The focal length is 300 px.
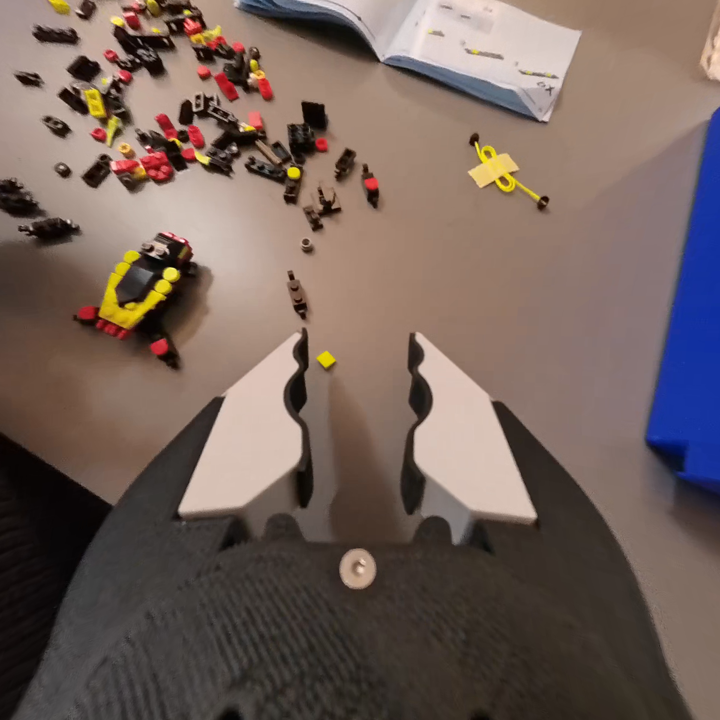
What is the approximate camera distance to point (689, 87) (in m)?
0.24

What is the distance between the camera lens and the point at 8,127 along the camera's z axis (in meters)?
0.21

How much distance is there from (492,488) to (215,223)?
21.3 centimetres

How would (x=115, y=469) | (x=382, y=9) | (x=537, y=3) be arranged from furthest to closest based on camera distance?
(x=537, y=3) → (x=382, y=9) → (x=115, y=469)

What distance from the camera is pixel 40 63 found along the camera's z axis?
0.22 metres

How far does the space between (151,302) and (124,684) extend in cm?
16.3

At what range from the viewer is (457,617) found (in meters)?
0.04

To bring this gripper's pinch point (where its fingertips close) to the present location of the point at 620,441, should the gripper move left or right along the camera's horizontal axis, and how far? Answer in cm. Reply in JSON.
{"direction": "right", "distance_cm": 14.7}

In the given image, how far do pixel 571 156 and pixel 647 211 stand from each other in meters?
0.06

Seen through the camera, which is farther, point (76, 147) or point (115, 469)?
point (76, 147)

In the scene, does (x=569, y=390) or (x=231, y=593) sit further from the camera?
(x=569, y=390)

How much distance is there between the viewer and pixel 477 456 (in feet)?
0.24

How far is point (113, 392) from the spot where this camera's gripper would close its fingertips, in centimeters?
14.2

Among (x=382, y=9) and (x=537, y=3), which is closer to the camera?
(x=382, y=9)

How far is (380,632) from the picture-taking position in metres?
0.04

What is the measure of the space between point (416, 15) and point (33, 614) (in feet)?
1.42

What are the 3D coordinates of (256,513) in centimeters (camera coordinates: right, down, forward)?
(-2.2, 3.2, 6.4)

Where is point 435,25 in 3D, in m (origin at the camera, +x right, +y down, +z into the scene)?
(0.059, -0.261, 0.236)

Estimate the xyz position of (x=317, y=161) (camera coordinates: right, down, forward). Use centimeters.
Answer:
(-2.9, -13.8, 21.0)

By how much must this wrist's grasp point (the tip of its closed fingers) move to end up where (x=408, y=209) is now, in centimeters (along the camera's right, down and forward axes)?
(3.3, -8.7, 5.1)

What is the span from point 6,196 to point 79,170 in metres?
0.04

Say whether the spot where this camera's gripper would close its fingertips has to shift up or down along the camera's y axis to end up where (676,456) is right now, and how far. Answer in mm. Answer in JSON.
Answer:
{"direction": "down", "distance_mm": 69}

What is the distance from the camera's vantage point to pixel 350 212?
0.20m

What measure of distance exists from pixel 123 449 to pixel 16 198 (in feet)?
0.56

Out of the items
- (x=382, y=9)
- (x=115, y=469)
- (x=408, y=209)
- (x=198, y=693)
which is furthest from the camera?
(x=382, y=9)

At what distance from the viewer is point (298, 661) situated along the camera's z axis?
1.59 inches

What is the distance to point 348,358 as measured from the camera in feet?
0.58
